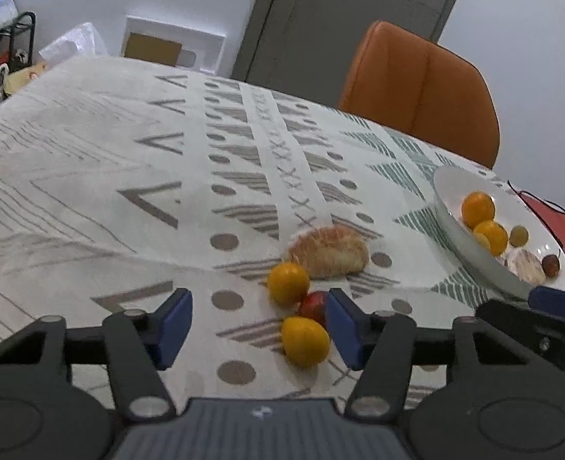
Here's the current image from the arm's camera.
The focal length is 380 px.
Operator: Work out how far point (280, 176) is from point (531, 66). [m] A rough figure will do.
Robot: ~1.24 metres
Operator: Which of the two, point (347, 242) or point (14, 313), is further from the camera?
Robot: point (347, 242)
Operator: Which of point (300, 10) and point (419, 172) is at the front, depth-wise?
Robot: point (419, 172)
